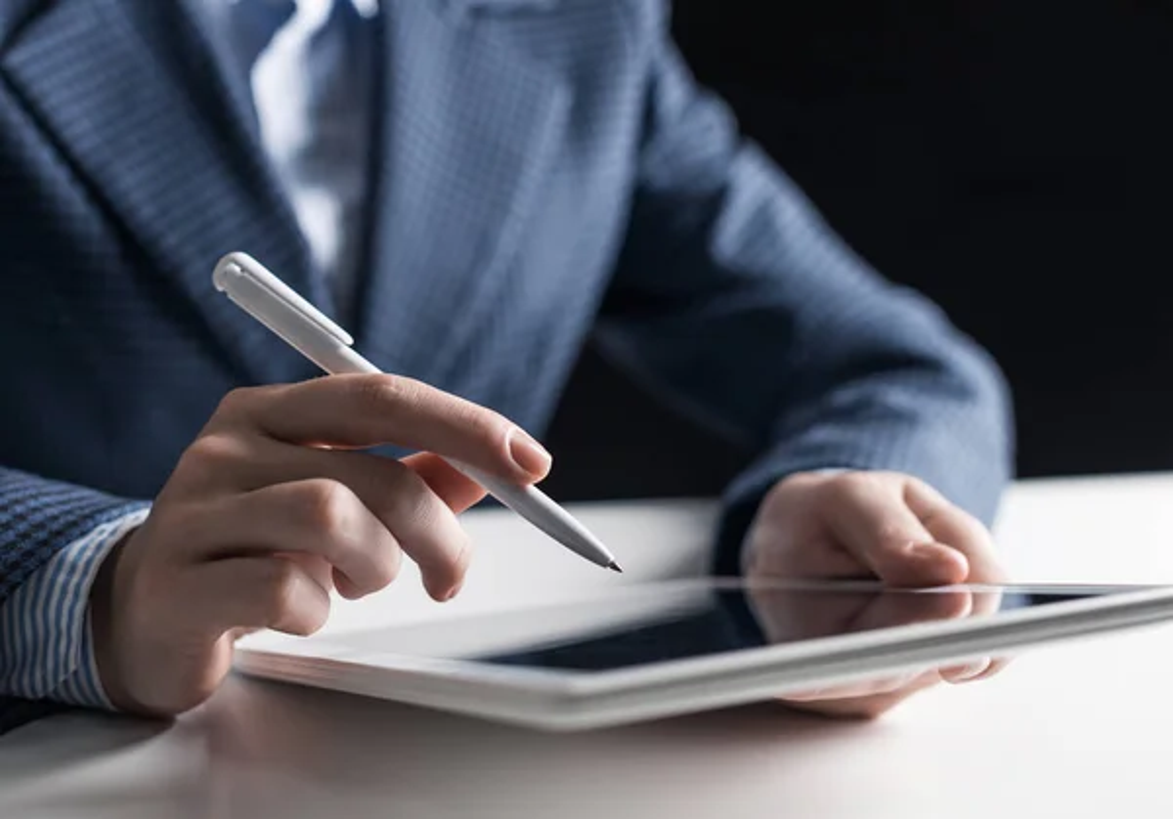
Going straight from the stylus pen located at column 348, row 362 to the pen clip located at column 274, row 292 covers 0.027 m.
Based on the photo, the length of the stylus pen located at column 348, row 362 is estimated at 0.135 m.
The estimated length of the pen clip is 0.041 m.
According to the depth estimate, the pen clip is 0.599 m from the camera.
